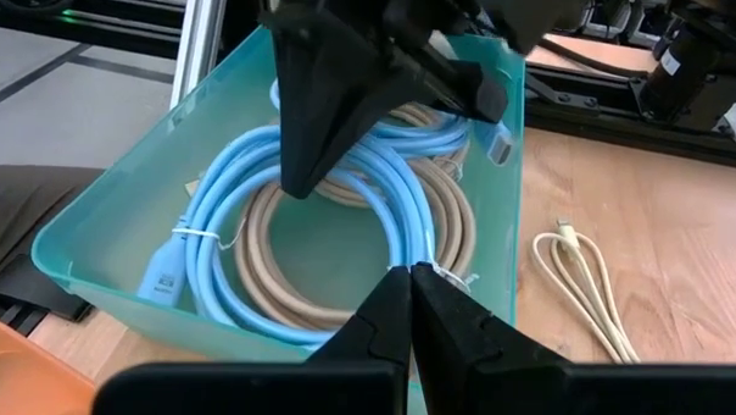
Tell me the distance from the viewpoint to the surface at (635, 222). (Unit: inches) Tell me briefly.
The surface at (635, 222) appears at a camera distance of 10.0in.

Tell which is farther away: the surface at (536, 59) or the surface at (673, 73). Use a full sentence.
Between the surface at (536, 59) and the surface at (673, 73), the one lying at greater depth is the surface at (536, 59).

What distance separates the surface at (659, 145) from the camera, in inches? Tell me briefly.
The surface at (659, 145) lies at roughly 11.8in from the camera.

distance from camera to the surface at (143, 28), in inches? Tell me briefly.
The scene depth at the surface at (143, 28) is 15.3in.

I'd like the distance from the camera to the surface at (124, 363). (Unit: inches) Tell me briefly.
The surface at (124, 363) is at a depth of 7.3in.

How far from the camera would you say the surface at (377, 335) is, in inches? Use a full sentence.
In camera coordinates, the surface at (377, 335) has a depth of 2.6in.

